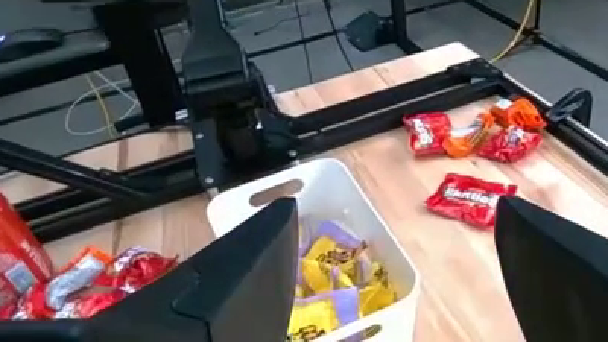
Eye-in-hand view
proximity winner the surface at x=245, y=227 vs the surface at x=152, y=40 - The surface at x=245, y=227
proximity winner the surface at x=569, y=88 vs the surface at x=517, y=136 - The surface at x=517, y=136
proximity winner the surface at x=415, y=125 vs the surface at x=26, y=263 - The surface at x=26, y=263
